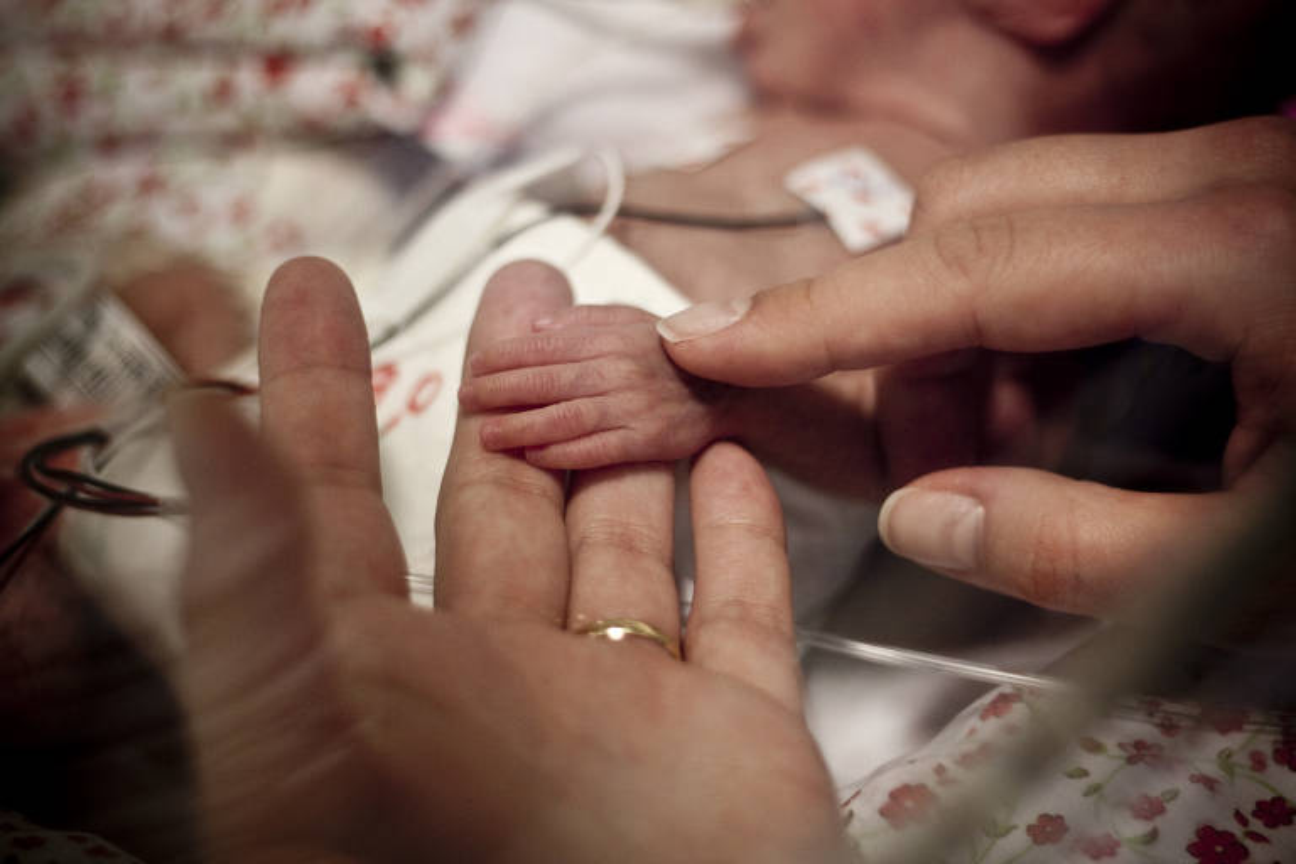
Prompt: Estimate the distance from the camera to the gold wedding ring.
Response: 7.1 inches.

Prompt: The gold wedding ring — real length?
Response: 0.7 inches.

